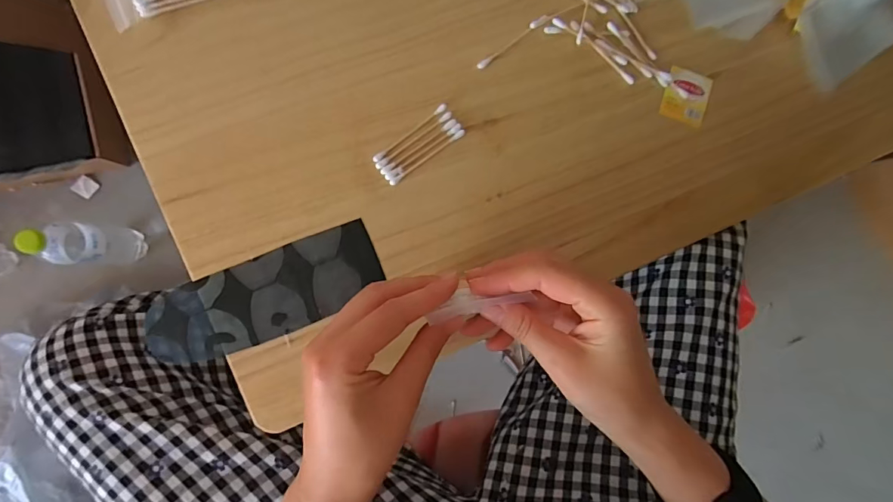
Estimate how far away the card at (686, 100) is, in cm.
36.6
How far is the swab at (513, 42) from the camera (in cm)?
34.7
